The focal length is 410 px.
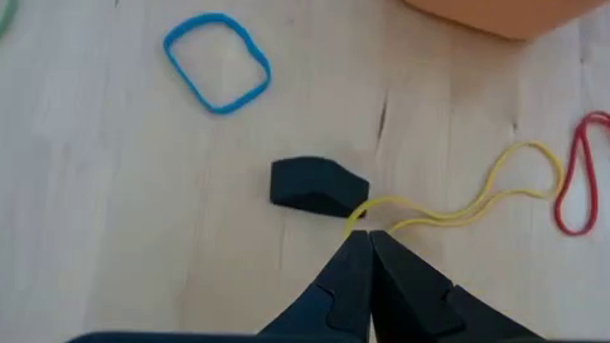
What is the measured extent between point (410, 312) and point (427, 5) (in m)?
0.234

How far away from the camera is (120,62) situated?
230 millimetres

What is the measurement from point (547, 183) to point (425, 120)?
87 mm

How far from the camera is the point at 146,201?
215mm

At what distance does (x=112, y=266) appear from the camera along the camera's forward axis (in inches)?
8.10

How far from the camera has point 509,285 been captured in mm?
231

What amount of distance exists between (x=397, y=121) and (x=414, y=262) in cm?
17.3

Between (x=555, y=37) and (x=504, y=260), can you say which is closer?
(x=504, y=260)

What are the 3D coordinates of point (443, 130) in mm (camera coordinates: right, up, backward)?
(85, 25, -247)

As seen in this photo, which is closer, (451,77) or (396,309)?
(396,309)

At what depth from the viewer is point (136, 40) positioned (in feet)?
0.765

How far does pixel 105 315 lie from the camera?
200mm

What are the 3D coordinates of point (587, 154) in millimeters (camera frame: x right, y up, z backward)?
(183, 11, -257)

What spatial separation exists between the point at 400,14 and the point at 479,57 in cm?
5.9

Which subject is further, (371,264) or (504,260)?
(504,260)

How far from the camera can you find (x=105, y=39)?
0.758ft

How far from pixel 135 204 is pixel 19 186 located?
57 millimetres

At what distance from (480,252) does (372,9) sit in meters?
0.164

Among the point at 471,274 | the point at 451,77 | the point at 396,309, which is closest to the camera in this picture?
the point at 396,309

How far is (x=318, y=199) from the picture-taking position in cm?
21.4

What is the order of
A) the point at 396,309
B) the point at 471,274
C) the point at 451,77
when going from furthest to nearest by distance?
the point at 451,77 → the point at 471,274 → the point at 396,309

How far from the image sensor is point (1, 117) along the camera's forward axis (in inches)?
8.45

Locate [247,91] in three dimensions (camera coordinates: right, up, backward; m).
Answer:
(-0.033, 0.046, -0.236)
